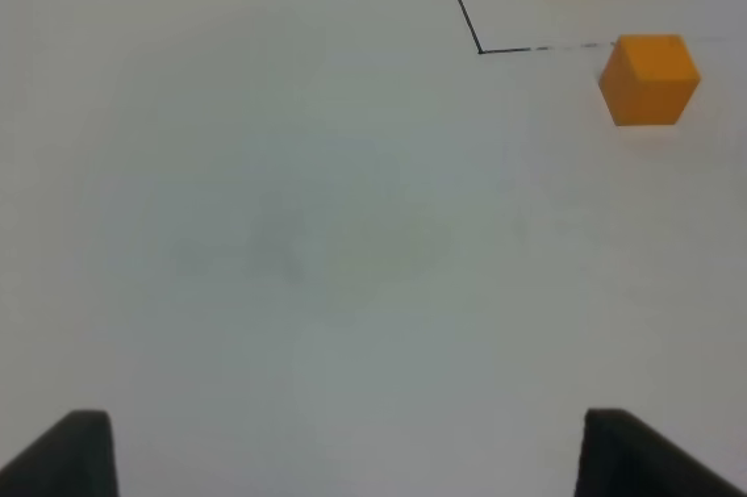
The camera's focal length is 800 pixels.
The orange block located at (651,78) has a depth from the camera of 47.7cm.
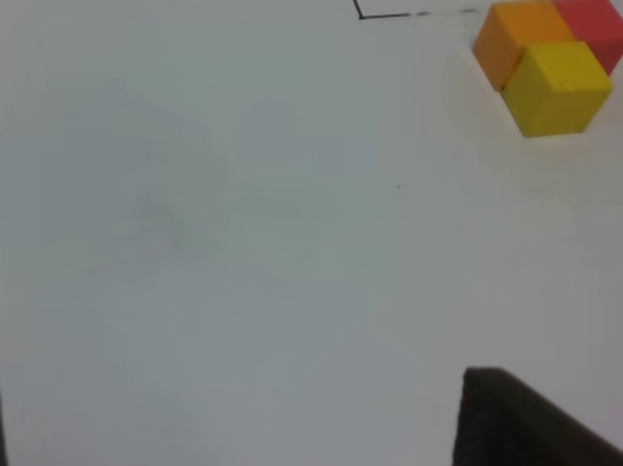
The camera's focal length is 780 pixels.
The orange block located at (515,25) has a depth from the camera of 48.8cm.
